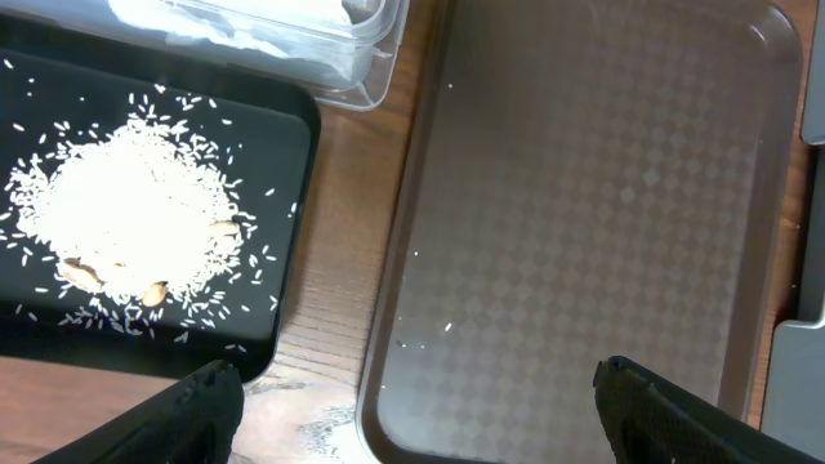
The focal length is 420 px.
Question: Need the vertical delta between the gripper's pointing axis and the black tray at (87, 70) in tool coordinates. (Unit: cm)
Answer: 5 cm up.

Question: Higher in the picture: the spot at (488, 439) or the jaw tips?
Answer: The jaw tips.

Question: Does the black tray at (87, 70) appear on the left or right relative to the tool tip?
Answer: Left.

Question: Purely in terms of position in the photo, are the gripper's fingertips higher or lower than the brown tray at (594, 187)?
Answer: Lower.

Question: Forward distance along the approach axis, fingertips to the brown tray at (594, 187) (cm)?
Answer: 24 cm.

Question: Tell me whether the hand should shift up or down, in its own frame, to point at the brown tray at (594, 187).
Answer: Down.

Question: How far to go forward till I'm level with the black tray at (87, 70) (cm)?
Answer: 22 cm.

